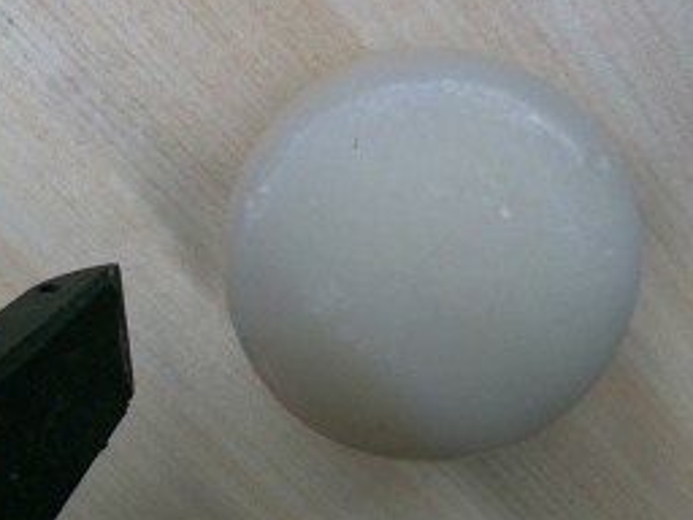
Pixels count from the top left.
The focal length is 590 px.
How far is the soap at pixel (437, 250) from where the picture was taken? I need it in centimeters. roughly 8.6 cm
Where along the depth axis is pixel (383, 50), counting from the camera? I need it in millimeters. roughly 111 mm
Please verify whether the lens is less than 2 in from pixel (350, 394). no
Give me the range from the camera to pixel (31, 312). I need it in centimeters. roughly 7.5 cm
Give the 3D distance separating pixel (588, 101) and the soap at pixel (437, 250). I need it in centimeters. roughly 5.3 cm
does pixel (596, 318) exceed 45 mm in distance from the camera yes
